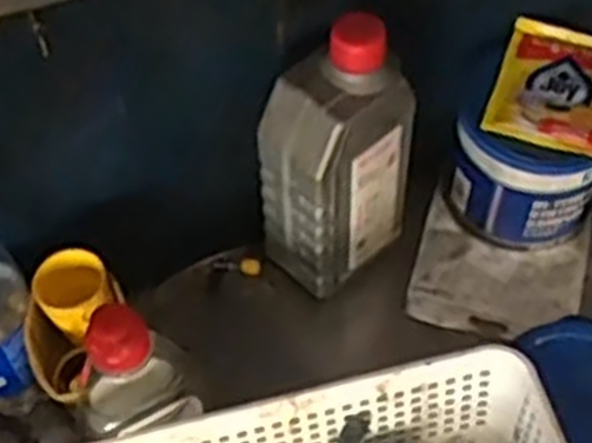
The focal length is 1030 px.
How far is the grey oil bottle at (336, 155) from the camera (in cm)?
61.3
